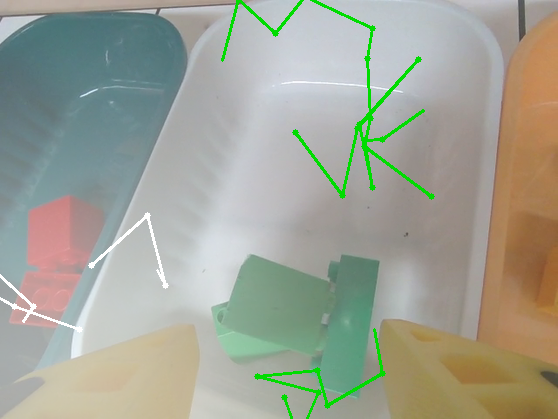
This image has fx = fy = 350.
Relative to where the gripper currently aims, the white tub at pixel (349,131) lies 0.04 metres right and 0.02 metres up.
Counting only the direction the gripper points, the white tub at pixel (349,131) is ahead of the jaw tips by 0.16 metres.
